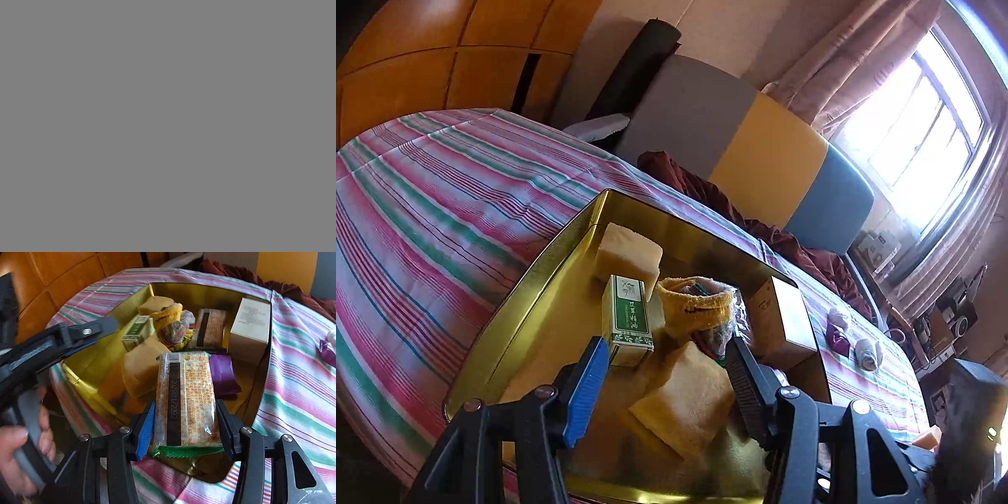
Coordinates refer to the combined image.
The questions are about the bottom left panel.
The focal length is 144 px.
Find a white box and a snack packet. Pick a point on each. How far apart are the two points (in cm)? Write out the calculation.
White box: at (252, 325), depth ≈ 17.0 cm
Snack packet: at (188, 399), depth ≈ 11.0 cm
Difference across the image ≈ 11.7 cm
Depth difference = 17.0 − 11.0 = 6.0 cm
Distance = √(difference across the image² + depth difference²) = √(11.7² + 6.0²) = 13.1 cm
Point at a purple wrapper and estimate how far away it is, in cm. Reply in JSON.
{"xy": [224, 376], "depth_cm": 15.6}
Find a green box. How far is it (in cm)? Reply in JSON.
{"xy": [137, 332], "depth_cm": 21.6}
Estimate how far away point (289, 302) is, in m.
0.306
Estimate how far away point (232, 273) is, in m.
0.454
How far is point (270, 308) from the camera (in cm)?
18.9
